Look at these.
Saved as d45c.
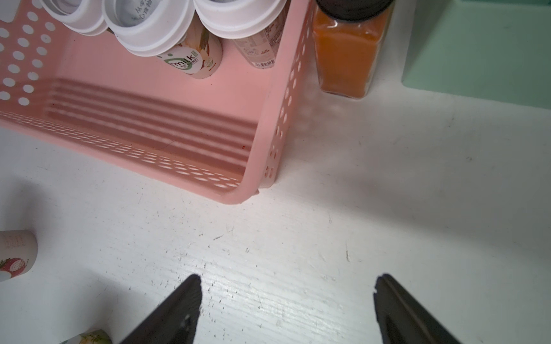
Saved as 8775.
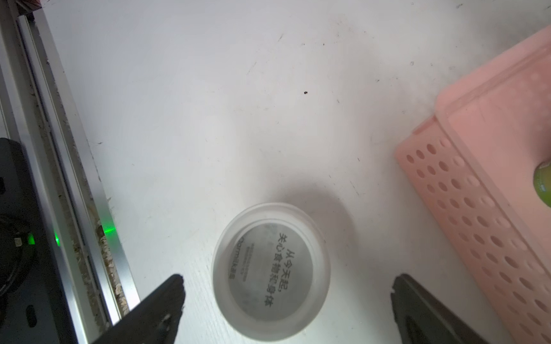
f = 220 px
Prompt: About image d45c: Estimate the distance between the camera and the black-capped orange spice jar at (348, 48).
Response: about 5.0 in

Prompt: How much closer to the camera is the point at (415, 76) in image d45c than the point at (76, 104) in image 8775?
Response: 2.5 in

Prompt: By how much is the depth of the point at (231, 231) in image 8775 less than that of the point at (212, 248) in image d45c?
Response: 3.4 in

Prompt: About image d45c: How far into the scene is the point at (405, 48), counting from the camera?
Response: about 7.2 in

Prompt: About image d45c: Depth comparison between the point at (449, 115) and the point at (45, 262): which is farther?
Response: the point at (45, 262)

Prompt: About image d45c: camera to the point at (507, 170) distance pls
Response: about 6.2 in

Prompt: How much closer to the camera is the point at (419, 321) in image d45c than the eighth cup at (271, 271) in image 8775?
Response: 2.2 in

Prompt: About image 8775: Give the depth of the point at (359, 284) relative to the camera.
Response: about 7.5 in

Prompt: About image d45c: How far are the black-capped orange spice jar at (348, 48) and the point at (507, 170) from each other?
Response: about 6.2 in

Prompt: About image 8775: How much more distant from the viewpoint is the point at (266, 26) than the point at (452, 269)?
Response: about 2.1 in

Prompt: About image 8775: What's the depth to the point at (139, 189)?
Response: about 8.2 in

